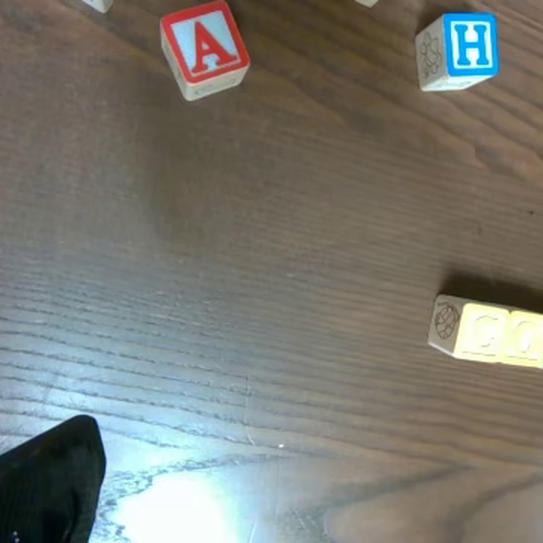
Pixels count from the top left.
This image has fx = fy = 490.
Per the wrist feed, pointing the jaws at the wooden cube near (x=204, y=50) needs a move up.
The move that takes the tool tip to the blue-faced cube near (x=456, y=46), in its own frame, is 6 cm to the right, 7 cm up and 19 cm forward.
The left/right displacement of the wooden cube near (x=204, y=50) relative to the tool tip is 5 cm to the left.
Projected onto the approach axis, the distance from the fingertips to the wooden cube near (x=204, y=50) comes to 15 cm.
